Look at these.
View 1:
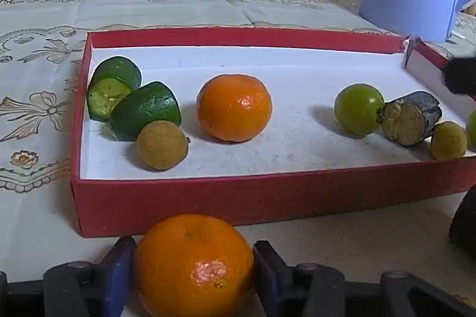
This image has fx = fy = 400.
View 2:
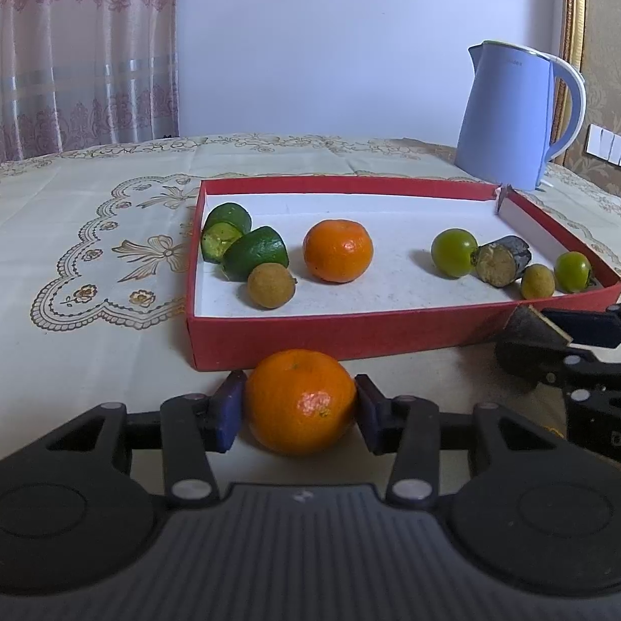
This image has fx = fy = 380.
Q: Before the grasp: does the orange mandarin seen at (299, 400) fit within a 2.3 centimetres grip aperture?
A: no
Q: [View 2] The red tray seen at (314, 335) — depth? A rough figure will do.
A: 17 centimetres
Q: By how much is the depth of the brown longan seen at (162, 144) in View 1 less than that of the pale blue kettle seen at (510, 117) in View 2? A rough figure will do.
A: 25 centimetres
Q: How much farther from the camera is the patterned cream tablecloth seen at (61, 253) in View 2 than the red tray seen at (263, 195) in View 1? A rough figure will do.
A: 8 centimetres
